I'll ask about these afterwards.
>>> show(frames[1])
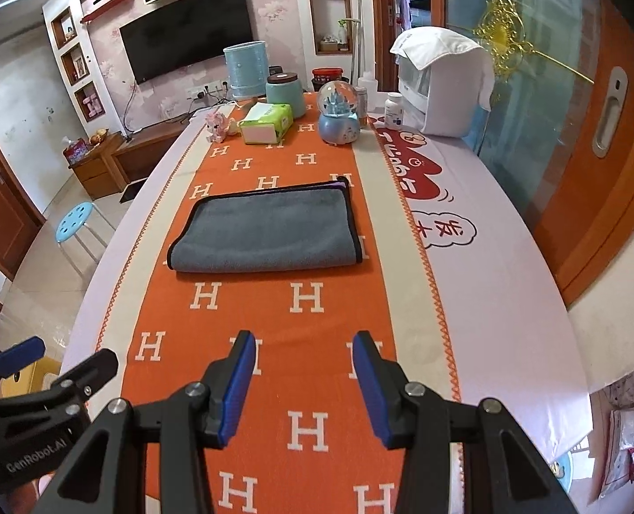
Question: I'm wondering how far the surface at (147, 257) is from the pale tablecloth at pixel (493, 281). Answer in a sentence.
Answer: Taking depth into account, the pale tablecloth at pixel (493, 281) and the surface at (147, 257) are 23.4in apart.

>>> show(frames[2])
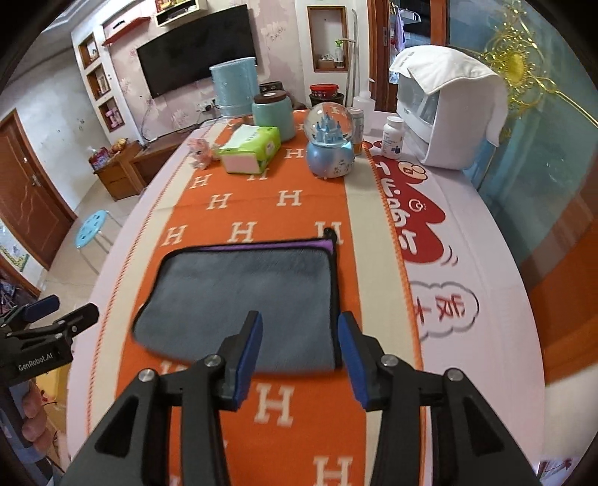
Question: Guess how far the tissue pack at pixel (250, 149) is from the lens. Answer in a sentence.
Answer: The tissue pack at pixel (250, 149) lies at roughly 17.5in from the camera.

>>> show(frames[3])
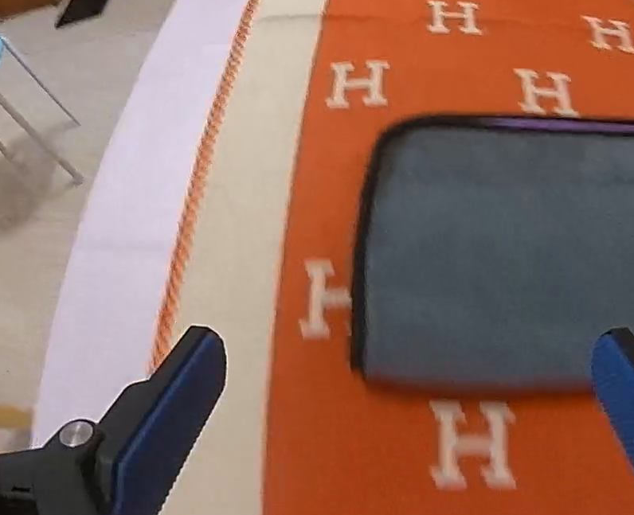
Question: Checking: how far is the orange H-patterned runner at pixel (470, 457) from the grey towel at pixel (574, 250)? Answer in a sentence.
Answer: The orange H-patterned runner at pixel (470, 457) and the grey towel at pixel (574, 250) sit about 5.5in from each other.

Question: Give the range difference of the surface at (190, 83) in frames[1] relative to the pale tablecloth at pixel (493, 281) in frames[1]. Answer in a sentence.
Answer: Relative to the camera, the surface at (190, 83) in frames[1] is deeper than the pale tablecloth at pixel (493, 281) in frames[1] by 57.0in.

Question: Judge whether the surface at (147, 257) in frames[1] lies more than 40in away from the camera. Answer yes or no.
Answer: No.

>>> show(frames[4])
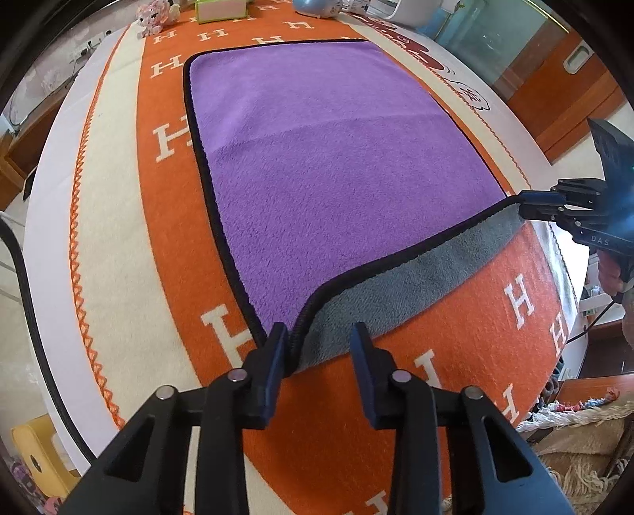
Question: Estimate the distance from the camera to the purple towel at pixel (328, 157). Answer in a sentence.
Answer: The range from the camera to the purple towel at pixel (328, 157) is 6.8in.

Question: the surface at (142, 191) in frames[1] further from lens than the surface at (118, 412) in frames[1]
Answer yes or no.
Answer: Yes.

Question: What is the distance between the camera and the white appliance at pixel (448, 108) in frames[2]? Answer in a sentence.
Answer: The photo places the white appliance at pixel (448, 108) in frames[2] at a depth of 12.5in.

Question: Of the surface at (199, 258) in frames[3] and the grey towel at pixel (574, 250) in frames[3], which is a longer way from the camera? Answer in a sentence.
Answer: As for the surface at (199, 258) in frames[3] and the grey towel at pixel (574, 250) in frames[3], the farther away is the surface at (199, 258) in frames[3].

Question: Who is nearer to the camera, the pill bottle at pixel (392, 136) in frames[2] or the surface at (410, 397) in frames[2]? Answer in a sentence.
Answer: Out of the pill bottle at pixel (392, 136) in frames[2] and the surface at (410, 397) in frames[2], closest to the camera is the surface at (410, 397) in frames[2].

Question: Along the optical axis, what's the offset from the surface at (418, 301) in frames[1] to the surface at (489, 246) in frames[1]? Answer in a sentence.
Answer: Depth-wise, the surface at (489, 246) in frames[1] exceeds the surface at (418, 301) in frames[1] by 2.1in.

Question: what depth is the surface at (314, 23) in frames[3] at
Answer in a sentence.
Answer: Seen from the camera, the surface at (314, 23) in frames[3] lies at a depth of 16.1in.

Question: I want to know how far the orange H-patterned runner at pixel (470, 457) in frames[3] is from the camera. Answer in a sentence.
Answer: The distance from the camera to the orange H-patterned runner at pixel (470, 457) in frames[3] comes out to 9.8in.

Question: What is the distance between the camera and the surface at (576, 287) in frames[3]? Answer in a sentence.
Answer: The distance between the lens and the surface at (576, 287) in frames[3] is 10.3in.

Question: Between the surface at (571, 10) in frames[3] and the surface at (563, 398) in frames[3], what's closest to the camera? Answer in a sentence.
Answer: Weighing the surface at (571, 10) in frames[3] against the surface at (563, 398) in frames[3] for camera distance, the nearer is the surface at (563, 398) in frames[3].

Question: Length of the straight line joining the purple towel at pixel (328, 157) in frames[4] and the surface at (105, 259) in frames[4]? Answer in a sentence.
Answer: The purple towel at pixel (328, 157) in frames[4] and the surface at (105, 259) in frames[4] are 7.2in apart.

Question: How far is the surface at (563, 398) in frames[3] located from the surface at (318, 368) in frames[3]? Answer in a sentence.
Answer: The surface at (563, 398) in frames[3] and the surface at (318, 368) in frames[3] are 5.7in apart.

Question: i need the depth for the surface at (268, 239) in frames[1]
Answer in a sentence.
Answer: Measured from the camera, the surface at (268, 239) in frames[1] is 16.2in away.

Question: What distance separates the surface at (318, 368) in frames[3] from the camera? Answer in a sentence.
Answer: The surface at (318, 368) in frames[3] sits 11.3in from the camera.

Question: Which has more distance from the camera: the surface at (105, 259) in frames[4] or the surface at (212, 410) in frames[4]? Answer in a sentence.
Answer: Between the surface at (212, 410) in frames[4] and the surface at (105, 259) in frames[4], the object deeper in the scene is the surface at (105, 259) in frames[4].

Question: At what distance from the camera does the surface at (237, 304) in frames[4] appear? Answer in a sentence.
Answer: The estimated depth of the surface at (237, 304) in frames[4] from the camera is 5.4in.

